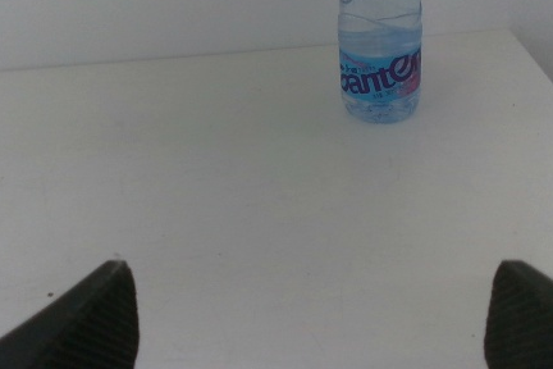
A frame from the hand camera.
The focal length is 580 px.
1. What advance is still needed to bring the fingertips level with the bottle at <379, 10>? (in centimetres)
33.3
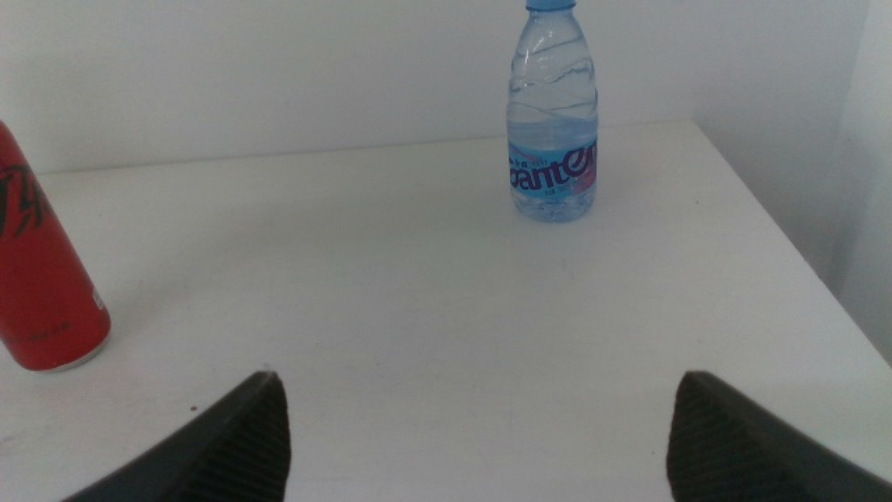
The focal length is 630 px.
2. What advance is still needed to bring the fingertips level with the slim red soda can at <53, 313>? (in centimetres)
22.5
